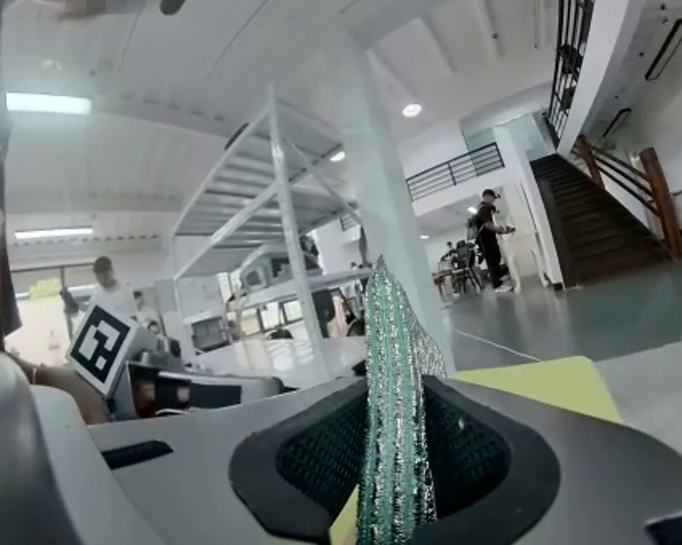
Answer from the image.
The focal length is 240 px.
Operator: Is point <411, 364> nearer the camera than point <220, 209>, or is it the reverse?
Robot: point <411, 364>
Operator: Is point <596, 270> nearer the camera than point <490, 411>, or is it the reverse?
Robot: point <490, 411>
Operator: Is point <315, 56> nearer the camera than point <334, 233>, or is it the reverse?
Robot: point <315, 56>
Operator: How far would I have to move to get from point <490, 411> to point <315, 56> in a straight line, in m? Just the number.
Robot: 2.53
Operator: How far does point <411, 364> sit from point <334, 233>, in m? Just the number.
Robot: 5.29
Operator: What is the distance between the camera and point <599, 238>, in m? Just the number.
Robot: 2.05
